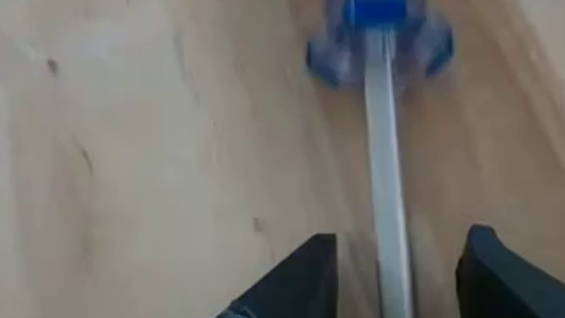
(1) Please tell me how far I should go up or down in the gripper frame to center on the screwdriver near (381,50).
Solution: 1.5 in up.
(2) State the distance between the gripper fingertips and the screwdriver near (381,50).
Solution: 1.6 in.
